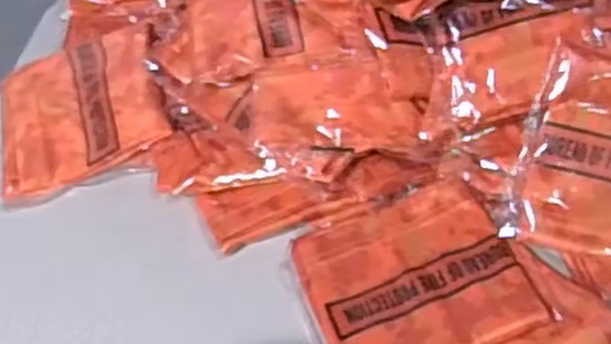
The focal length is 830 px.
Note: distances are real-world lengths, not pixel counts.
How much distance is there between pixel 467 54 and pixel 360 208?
0.120 metres

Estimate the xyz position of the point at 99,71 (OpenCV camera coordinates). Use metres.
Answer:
(-0.151, -0.074, 0.634)

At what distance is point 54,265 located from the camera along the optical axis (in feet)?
1.829

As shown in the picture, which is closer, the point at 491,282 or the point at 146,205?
the point at 491,282

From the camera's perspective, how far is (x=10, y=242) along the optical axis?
1.868 ft

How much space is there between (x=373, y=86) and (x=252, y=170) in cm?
9.8

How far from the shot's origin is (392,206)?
0.544 meters

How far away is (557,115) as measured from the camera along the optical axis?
504 millimetres

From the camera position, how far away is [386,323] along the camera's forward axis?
48.8 cm

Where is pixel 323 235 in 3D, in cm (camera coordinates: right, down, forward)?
(1.2, 4.1, 53.0)

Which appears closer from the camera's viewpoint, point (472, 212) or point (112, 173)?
point (472, 212)

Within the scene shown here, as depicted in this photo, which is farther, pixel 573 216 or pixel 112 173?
pixel 112 173

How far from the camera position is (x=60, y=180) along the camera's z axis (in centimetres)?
58.9

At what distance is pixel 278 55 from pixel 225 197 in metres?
0.100

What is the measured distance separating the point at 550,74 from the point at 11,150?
37.1cm

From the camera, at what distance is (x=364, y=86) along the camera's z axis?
0.533 meters

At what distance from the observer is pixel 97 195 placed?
1.911ft

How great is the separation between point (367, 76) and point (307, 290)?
142mm

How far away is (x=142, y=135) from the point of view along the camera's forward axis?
0.581m

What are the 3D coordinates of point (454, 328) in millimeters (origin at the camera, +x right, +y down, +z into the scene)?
(87, 91, 477)

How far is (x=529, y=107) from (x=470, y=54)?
0.164 feet
